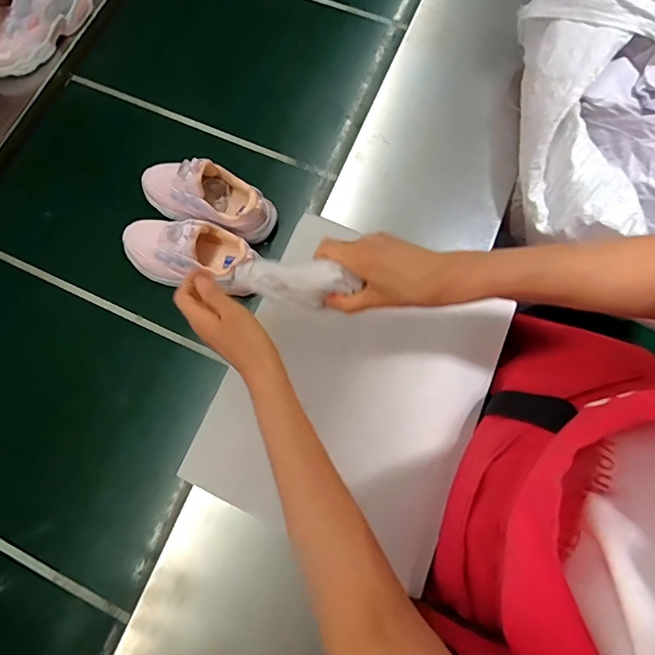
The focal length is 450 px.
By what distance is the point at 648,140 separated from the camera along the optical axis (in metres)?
0.561

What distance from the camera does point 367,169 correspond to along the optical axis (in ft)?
2.167

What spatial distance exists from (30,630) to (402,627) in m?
0.760

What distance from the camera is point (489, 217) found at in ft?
2.087

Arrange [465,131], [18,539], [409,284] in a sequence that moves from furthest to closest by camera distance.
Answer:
1. [465,131]
2. [18,539]
3. [409,284]

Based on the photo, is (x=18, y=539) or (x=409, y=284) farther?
(x=18, y=539)

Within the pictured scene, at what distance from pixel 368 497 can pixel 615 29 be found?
64.6 centimetres

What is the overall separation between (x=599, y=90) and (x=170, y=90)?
2.042 ft

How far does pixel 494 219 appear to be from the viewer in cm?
63.5

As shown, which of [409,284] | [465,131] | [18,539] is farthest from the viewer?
[465,131]

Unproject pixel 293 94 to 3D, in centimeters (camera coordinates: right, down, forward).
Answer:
(-5.7, -38.5, 70.6)

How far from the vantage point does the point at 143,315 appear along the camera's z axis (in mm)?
623

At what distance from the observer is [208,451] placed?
1.749ft

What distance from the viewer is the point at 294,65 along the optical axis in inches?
27.84

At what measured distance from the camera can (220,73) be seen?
0.691 metres

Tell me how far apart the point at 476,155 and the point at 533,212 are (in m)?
0.133

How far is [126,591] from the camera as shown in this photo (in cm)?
56.3

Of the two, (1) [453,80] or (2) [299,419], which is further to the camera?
(1) [453,80]

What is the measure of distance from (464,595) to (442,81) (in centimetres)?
68.3

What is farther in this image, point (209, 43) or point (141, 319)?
point (209, 43)

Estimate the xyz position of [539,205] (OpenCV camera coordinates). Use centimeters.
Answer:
(27.1, -16.0, 58.8)

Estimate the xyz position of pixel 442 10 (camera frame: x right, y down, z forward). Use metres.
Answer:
(0.186, -0.513, 0.694)

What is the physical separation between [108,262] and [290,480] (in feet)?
1.474
